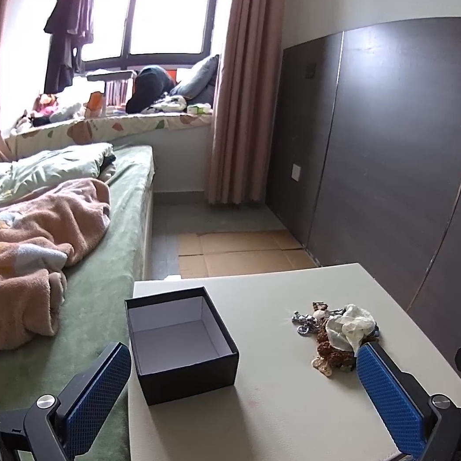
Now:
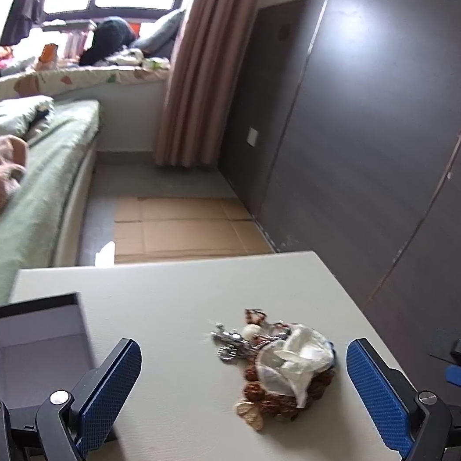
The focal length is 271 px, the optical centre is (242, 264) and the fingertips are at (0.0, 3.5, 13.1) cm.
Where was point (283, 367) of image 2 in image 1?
[343, 328]
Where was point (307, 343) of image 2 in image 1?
[357, 316]
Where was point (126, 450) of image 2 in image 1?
[239, 392]
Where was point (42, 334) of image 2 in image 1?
[169, 320]
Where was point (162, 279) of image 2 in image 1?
[245, 285]
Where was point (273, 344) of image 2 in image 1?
[335, 317]
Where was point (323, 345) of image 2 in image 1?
[368, 316]
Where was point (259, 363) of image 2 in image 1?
[326, 328]
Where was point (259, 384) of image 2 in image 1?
[328, 342]
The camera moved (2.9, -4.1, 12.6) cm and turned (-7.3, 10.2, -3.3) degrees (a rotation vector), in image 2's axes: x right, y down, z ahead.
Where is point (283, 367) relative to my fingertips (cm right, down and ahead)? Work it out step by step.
Match in image 1: (343, 328)
Lens distortion: small
Corrected for the turn = (343, 328) rotated by (7.3, -10.2, 3.3) degrees = (287, 294)
Parallax in y = 294 - 367 = -73 px
Pixels from centre = 294 - 264 = 30 px
Depth = (focal length × move down - pixels from centre × move ahead) / parallax = (271 × (-4.1) - 30 × 12.6) / (-73) = (-1111.1 - 378) / (-73) = -1489.1 / (-73) = 20.4 cm
Right of the camera ≈ 3.3 cm
Down from the camera ≈ 8.3 cm
Offset = (right, down, depth) - fingertips = (3.3, 8.3, 20.4) - (0.0, 3.5, 13.1) = (3.3, 4.8, 7.3) cm
If I closed now, would that point be between the fingertips? no
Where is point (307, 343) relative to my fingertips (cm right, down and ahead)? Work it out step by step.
Match in image 1: (357, 316)
Lens distortion: large, but it mostly cancels out here
Corrected for the turn = (357, 316) rotated by (7.3, -10.2, 3.3) degrees = (300, 284)
Parallax in y = 284 - 343 = -59 px
Pixels from centre = 284 - 264 = 20 px
Depth = (focal length × move down - pixels from centre × move ahead) / parallax = (271 × (-4.1) - 20 × 12.6) / (-59) = (-1111.1 - 252) / (-59) = -1363.1 / (-59) = 23.1 cm
Right of the camera ≈ 5.9 cm
Down from the camera ≈ 7.1 cm
Offset = (right, down, depth) - fingertips = (5.9, 7.1, 23.1) - (0.0, 3.5, 13.1) = (5.9, 3.6, 10.0) cm
If I closed now, would that point be between the fingertips? no
